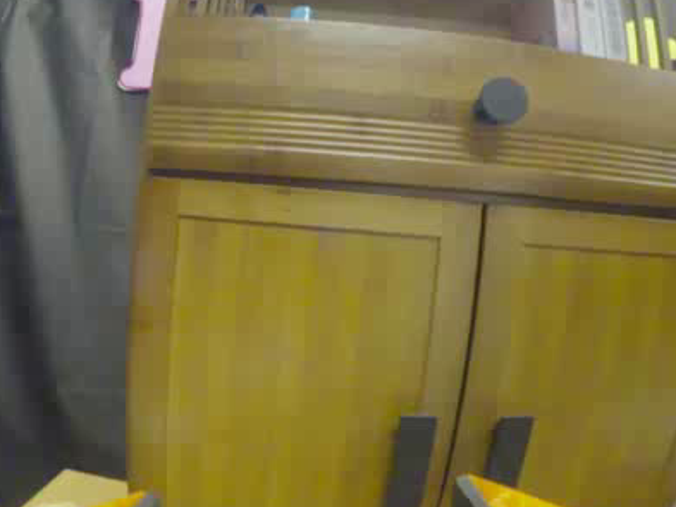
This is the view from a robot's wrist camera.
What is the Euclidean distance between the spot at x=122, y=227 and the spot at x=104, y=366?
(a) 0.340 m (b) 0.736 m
(a)
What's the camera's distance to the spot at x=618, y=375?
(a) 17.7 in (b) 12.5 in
(a)
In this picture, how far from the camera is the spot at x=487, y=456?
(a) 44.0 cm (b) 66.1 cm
(a)
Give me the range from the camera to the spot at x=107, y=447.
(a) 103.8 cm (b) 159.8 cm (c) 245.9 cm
(a)
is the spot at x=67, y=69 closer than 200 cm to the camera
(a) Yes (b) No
(a)
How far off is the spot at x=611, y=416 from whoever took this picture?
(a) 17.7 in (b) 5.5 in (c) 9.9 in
(a)
